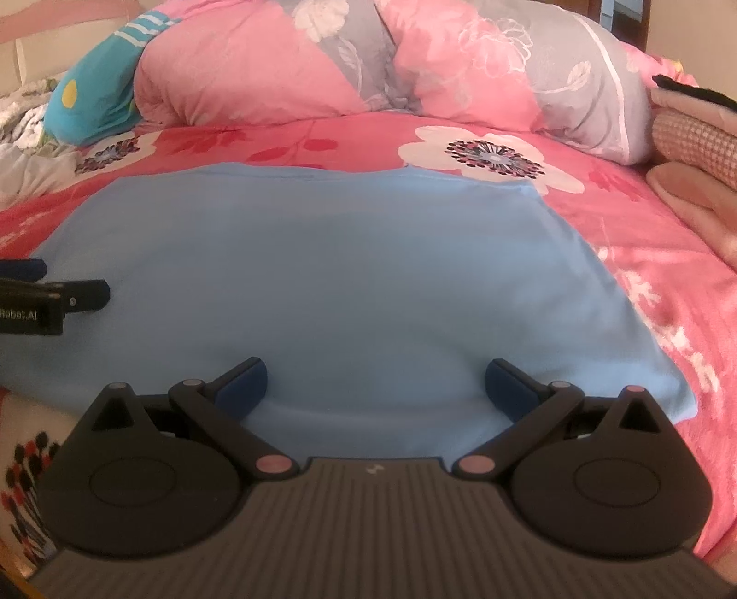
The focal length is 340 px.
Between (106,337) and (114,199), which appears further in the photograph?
(114,199)

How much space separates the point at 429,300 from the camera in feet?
0.587

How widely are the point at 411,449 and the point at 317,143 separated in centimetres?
40.1

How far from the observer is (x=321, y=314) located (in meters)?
0.170

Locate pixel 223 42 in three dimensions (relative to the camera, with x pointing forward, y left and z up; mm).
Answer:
(396, 233, 372)

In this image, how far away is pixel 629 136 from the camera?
17.05 inches

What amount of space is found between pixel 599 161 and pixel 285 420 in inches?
24.25

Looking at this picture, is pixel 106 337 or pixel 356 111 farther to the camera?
pixel 356 111

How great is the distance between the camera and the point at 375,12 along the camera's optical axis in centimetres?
41.0

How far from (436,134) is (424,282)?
0.360 meters

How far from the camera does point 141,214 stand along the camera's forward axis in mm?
248

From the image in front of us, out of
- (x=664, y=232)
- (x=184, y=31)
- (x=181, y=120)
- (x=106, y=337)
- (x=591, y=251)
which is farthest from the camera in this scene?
(x=181, y=120)

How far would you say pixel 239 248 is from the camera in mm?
212

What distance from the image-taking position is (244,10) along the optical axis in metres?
0.413

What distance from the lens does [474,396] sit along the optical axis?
0.441 ft

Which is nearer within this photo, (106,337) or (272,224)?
(106,337)

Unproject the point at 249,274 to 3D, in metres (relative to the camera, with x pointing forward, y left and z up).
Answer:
(0.192, 0.073, 0.006)

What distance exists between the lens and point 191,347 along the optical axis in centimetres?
14.9

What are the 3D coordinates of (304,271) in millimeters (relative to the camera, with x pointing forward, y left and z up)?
(196, 41, 7)

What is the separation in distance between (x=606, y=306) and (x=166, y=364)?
0.244 m

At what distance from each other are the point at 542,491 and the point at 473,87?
54.2 centimetres

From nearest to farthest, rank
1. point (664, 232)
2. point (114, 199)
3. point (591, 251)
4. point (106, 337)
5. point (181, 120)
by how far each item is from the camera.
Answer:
point (106, 337), point (591, 251), point (114, 199), point (664, 232), point (181, 120)

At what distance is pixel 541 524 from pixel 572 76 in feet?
1.896
